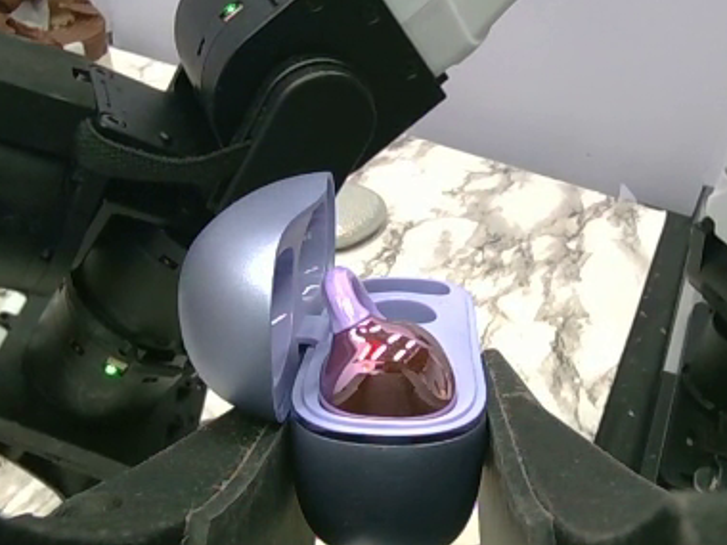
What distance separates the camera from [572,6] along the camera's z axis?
0.697 metres

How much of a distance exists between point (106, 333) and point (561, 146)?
2.009ft

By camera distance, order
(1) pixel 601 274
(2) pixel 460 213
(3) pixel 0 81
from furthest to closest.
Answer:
(2) pixel 460 213 > (1) pixel 601 274 > (3) pixel 0 81

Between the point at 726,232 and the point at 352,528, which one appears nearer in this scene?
the point at 352,528

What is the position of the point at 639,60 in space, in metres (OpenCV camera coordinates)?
(0.264, -0.203, 0.694)

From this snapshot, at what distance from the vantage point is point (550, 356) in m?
0.530

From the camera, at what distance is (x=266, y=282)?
0.095m

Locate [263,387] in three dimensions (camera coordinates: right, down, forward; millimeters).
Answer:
(-12, 14, 95)

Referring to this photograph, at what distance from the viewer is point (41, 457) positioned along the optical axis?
0.315 meters

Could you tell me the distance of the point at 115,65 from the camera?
88.0 centimetres

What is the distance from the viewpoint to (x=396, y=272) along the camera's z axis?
600mm

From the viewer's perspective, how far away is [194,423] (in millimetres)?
335

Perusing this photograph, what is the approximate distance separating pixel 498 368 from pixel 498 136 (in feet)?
2.342

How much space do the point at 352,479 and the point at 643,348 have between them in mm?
498

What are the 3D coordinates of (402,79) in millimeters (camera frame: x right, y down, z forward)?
(12, -59, 228)

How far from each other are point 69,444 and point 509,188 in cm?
52.0

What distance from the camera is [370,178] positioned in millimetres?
716

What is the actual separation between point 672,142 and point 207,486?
2.406ft

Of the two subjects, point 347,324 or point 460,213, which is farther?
point 460,213

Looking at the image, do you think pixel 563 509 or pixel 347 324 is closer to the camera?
pixel 563 509

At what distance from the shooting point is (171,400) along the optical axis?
0.318 m

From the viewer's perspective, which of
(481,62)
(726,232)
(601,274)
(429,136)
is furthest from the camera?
(429,136)

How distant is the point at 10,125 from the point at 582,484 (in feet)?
0.625
